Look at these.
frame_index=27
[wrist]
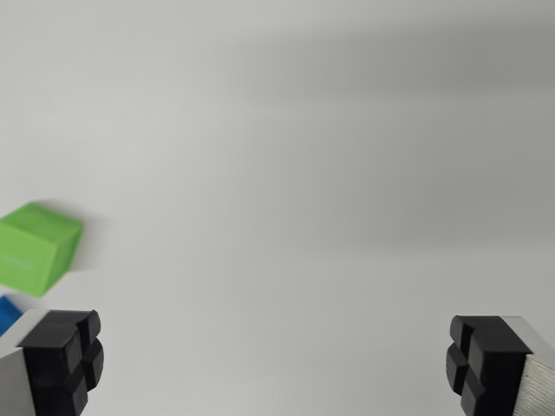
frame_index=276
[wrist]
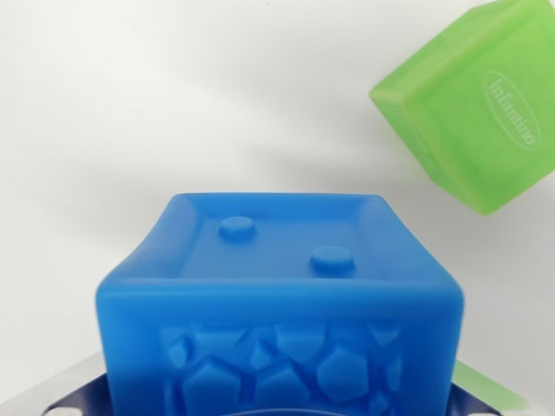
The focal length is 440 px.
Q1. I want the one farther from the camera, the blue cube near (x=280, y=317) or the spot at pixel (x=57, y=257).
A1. spot at pixel (x=57, y=257)

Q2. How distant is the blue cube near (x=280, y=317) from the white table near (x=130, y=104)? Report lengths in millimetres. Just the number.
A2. 156

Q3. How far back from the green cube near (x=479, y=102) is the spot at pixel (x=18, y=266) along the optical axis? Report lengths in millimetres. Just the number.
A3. 74

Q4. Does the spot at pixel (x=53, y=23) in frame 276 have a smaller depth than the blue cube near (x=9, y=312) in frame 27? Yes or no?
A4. yes

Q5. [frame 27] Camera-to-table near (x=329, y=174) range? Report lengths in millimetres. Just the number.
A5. 403

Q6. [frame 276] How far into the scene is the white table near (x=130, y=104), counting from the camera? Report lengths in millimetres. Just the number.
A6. 195

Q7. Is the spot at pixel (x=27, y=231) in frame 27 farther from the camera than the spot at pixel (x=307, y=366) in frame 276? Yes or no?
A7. yes

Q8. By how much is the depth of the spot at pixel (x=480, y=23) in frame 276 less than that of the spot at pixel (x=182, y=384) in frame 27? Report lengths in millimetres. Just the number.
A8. 321

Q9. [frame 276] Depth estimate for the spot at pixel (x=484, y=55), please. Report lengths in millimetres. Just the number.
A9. 139

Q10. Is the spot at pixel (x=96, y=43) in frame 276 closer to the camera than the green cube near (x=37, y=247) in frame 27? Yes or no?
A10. yes

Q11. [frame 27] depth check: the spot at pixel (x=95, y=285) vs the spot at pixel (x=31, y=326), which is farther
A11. spot at pixel (x=95, y=285)

